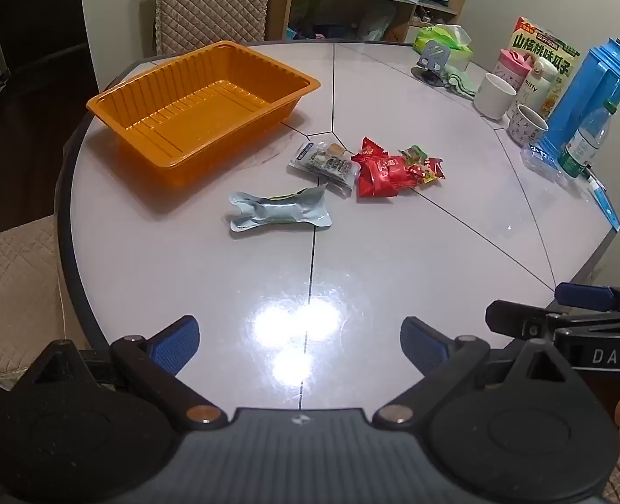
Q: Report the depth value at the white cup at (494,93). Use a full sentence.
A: In camera coordinates, the white cup at (494,93) has a depth of 57.3cm.
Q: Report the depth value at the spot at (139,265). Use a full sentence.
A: In camera coordinates, the spot at (139,265) has a depth of 31.3cm.
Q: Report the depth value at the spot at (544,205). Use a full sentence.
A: In camera coordinates, the spot at (544,205) has a depth of 50.1cm.
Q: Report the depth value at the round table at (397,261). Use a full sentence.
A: In camera coordinates, the round table at (397,261) has a depth of 37.3cm.
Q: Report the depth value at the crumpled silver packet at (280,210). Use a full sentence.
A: In camera coordinates, the crumpled silver packet at (280,210) has a depth of 35.4cm.
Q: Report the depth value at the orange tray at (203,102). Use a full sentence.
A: In camera coordinates, the orange tray at (203,102) has a depth of 46.8cm.
